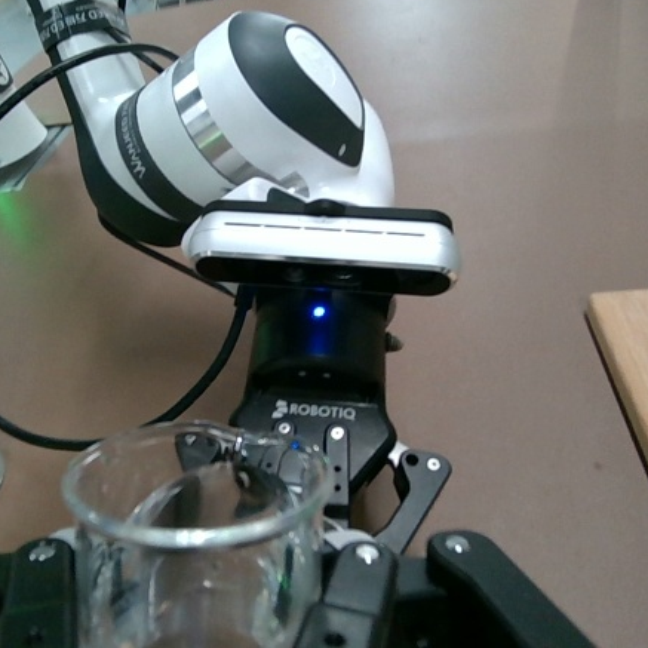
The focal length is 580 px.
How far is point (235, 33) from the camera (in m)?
0.304
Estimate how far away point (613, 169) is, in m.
0.543
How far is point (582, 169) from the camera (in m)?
0.552
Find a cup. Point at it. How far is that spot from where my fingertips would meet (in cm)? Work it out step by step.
Where the fingertips would meet: pixel (224, 503), depth ≈ 16.4 cm
Cup: pixel (200, 515), depth ≈ 13.6 cm
Forward = object depth − fingertip depth = 13.6 − 16.4 = -2.8 cm
Right of the fingertips ≈ -0.4 cm
Down from the fingertips ≈ -0.7 cm
Distance = √(forward² + right² + down²) = √((-2.8)² + (-0.4)² + (-0.7)²) = 2.9 cm
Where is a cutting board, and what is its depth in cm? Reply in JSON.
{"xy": [645, 328], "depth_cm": 37.8}
